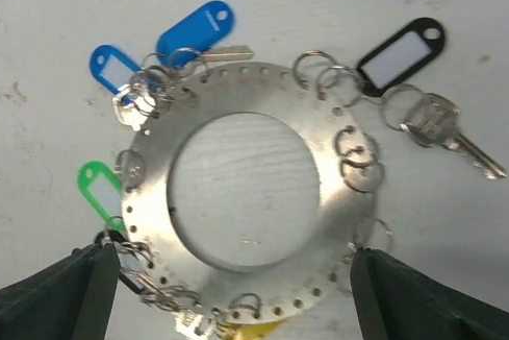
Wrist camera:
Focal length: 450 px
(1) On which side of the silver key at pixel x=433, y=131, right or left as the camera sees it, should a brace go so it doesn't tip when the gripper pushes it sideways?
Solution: right
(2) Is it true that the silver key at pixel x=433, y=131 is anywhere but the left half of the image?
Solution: yes
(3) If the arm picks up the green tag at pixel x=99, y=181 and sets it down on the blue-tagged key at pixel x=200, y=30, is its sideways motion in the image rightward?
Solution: yes
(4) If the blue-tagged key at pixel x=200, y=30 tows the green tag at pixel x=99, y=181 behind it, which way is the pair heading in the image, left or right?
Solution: right
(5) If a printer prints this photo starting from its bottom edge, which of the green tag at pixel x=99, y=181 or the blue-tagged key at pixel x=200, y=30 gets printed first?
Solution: the green tag
